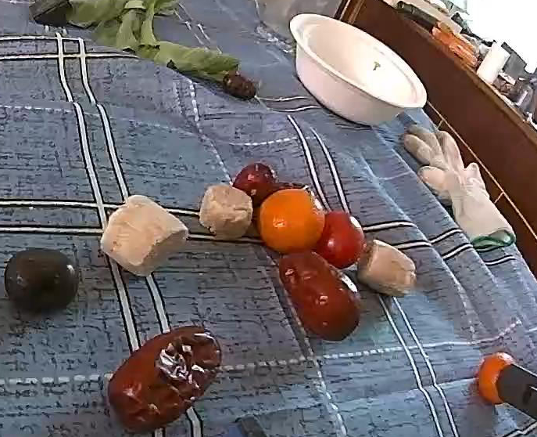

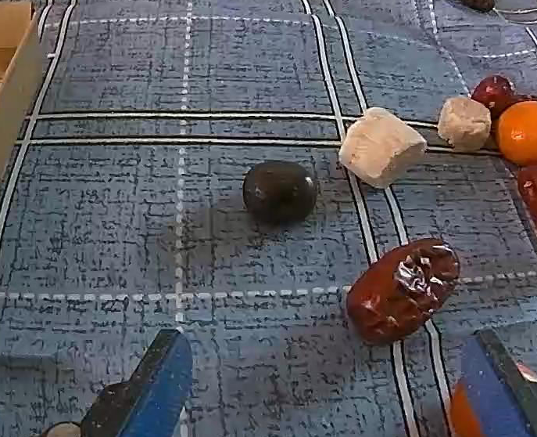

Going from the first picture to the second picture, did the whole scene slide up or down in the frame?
up
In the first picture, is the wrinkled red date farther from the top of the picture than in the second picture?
yes
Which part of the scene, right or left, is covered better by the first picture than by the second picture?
right
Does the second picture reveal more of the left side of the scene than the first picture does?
yes
